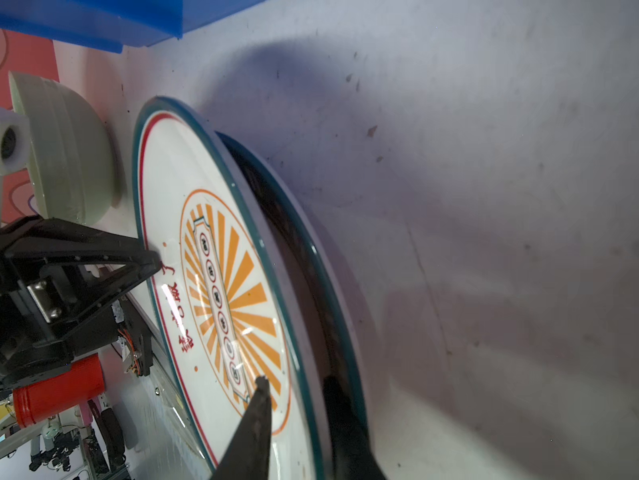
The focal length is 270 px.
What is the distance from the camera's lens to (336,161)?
10.1 cm

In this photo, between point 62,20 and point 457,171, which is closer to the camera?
point 457,171

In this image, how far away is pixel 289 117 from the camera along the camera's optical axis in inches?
4.35

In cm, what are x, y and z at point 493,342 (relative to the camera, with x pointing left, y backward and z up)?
(-5.0, -8.3, -2.8)

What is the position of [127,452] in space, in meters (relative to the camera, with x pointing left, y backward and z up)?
(0.447, -0.588, -0.463)

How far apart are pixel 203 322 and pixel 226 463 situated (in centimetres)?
13.4

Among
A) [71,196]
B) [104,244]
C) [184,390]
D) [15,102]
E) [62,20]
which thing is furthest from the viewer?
[15,102]

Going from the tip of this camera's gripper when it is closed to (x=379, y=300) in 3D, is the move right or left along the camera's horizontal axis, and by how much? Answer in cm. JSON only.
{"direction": "right", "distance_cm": 3.2}

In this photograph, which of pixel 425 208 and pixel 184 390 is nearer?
pixel 425 208

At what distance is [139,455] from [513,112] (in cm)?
72.2

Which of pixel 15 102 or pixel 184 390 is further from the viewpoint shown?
pixel 15 102

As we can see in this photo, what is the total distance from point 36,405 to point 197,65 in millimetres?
799

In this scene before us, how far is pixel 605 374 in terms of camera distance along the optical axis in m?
0.070

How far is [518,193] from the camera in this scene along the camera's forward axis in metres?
0.071

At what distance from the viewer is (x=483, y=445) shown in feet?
0.300

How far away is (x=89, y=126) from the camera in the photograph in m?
0.252

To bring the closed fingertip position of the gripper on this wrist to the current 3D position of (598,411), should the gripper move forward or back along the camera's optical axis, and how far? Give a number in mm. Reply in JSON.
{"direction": "back", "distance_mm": 22}

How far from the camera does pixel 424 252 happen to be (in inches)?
3.50

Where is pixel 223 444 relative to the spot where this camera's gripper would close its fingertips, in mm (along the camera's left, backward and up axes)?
(56, -81, -78)

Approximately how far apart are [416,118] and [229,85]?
0.098 metres

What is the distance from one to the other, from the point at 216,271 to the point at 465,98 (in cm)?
13.5

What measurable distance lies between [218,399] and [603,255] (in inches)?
7.94

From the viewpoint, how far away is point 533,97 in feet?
0.215

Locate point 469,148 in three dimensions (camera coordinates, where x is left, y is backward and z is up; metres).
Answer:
(-0.039, -0.075, 0.023)

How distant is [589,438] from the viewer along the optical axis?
0.244 ft

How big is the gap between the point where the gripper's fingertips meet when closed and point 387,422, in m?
0.046

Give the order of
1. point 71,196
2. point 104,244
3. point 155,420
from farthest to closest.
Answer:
point 155,420 > point 71,196 > point 104,244
